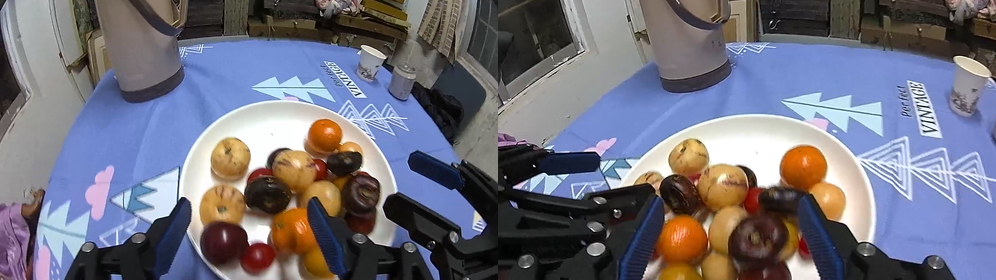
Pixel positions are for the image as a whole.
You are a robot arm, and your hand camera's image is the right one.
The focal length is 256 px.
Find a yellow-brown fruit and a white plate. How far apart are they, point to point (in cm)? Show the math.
Yellow-brown fruit: at (723, 186), depth ~ 21.3 cm
White plate: at (767, 127), depth ~ 31.3 cm
Difference in the image plane ~ 7.5 cm
Depth difference = 31.3 - 21.3 = 10.0 cm
Straight-line distance = sqrt(difference in the image plane**2 + depth difference**2) = sqrt(7.5**2 + 10.0**2) = 12.5 cm
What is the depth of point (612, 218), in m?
0.126
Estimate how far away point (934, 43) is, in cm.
89.5
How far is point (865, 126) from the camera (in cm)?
32.3
